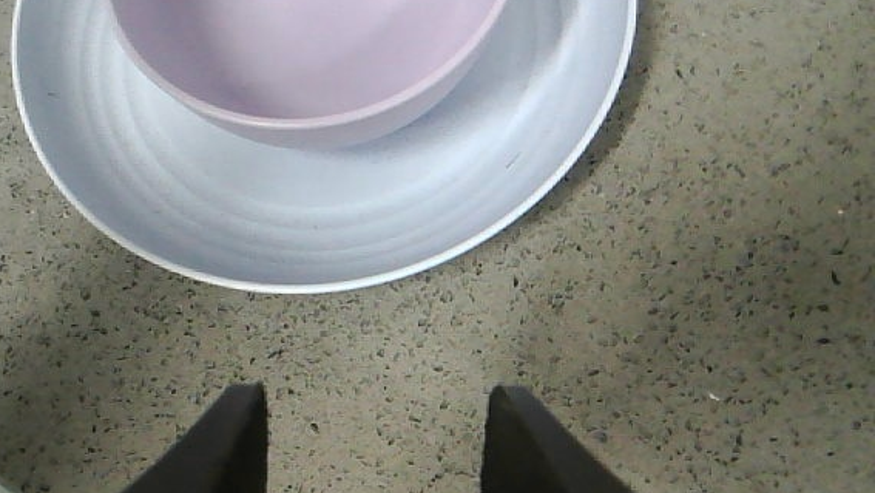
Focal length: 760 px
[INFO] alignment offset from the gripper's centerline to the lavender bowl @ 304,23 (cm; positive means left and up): 3, 5
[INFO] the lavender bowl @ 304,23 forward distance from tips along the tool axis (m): 0.20
